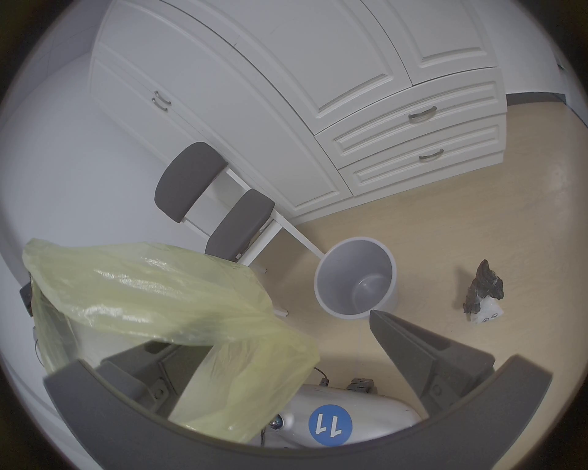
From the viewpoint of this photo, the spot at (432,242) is 47.5 cm away.
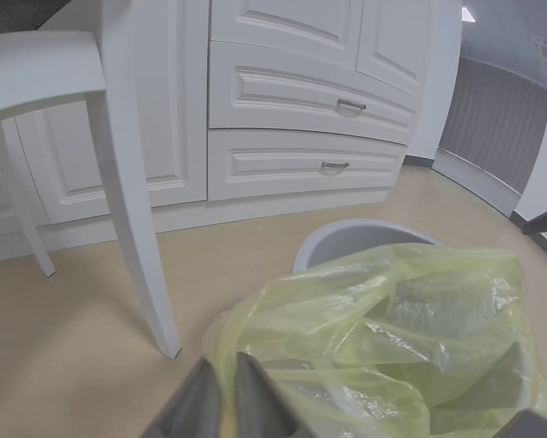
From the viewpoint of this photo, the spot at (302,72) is 47.5 cm away.
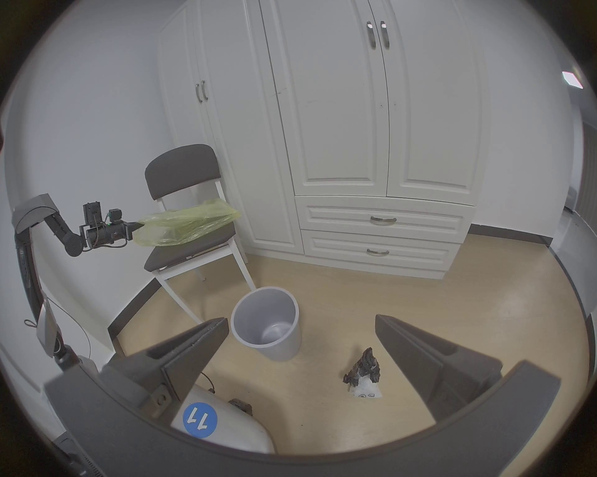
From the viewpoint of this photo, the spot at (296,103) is 49.4 cm away.
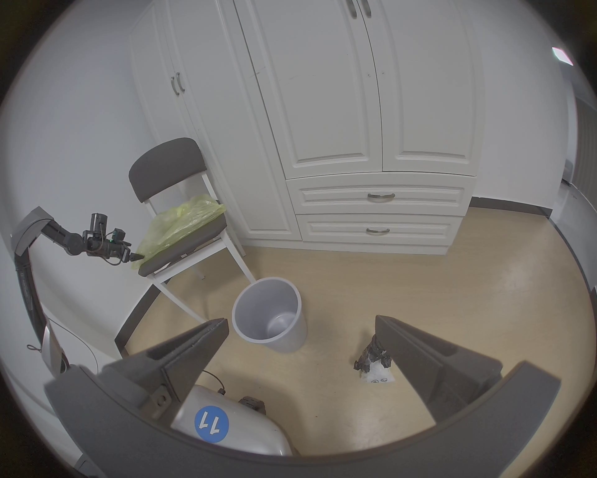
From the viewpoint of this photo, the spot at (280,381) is 46.7 cm away.
